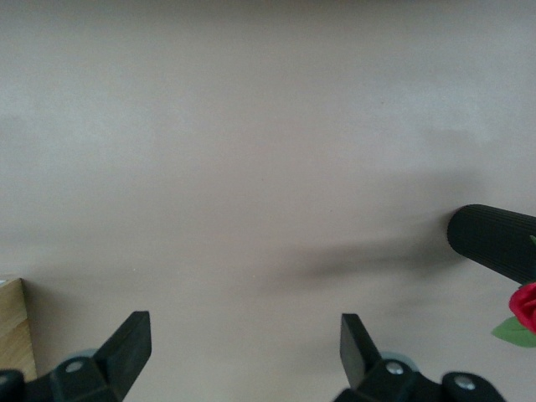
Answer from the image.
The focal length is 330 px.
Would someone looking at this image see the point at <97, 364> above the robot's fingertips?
No.
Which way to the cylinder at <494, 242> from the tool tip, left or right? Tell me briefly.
The cylinder at <494, 242> is positioned to the gripper's right.
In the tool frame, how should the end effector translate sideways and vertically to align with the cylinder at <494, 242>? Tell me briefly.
Move 33.5 centimetres to the right and 3.2 centimetres down.
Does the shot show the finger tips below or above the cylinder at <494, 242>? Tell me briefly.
The finger tips appear below the cylinder at <494, 242> in the shot.
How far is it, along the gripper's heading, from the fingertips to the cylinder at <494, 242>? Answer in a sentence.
In the pointing direction, the distance still to close between the jaws and the cylinder at <494, 242> is 29.1 centimetres.
